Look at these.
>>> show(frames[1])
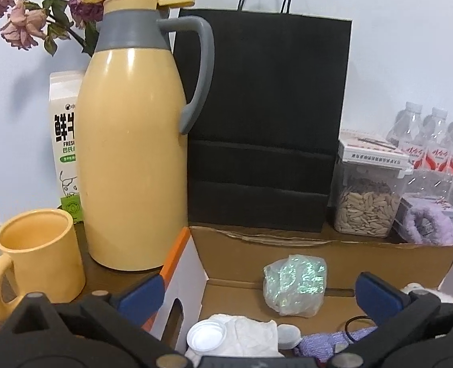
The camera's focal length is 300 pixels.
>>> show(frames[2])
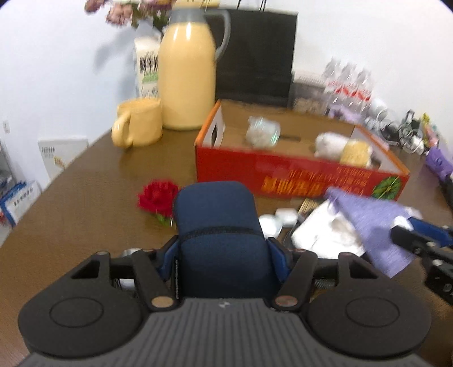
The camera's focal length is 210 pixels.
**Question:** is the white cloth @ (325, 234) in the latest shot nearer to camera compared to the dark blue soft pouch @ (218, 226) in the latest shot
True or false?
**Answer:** False

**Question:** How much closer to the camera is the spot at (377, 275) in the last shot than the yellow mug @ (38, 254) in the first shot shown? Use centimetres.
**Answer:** 18

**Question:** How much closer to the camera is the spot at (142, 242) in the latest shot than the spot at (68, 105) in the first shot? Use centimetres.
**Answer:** 17

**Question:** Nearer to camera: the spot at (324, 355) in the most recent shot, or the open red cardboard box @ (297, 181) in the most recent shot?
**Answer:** spot at (324, 355) in the most recent shot

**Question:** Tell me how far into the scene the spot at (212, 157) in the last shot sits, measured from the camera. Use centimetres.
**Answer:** 26

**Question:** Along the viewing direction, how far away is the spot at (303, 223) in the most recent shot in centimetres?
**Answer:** 22

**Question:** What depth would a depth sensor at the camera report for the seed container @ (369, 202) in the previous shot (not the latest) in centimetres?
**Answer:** 43

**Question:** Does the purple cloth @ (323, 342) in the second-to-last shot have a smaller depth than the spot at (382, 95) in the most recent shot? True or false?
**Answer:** True

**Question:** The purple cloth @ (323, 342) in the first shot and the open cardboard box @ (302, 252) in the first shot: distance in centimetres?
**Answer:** 10

